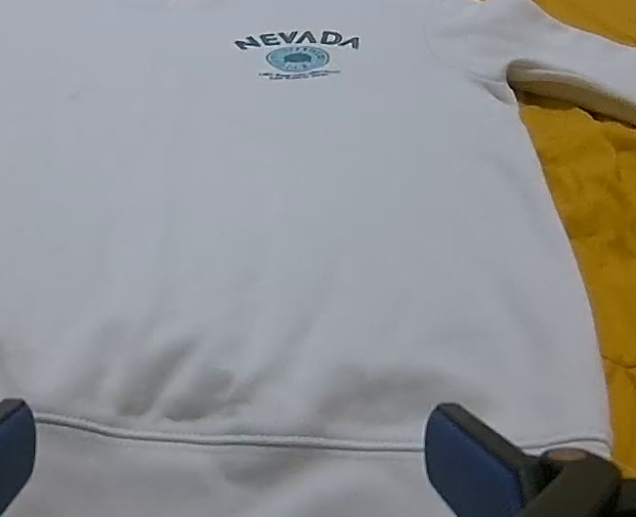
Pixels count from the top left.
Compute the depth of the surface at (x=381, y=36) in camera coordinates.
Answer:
0.585 metres, roughly.
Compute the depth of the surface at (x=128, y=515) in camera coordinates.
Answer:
0.254 metres, roughly.
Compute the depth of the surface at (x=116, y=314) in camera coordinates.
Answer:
0.305 metres, roughly.
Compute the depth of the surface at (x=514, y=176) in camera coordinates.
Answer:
0.423 metres, roughly.
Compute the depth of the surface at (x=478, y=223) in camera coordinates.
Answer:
0.383 metres, roughly.
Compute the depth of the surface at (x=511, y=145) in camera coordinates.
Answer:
0.449 metres, roughly.
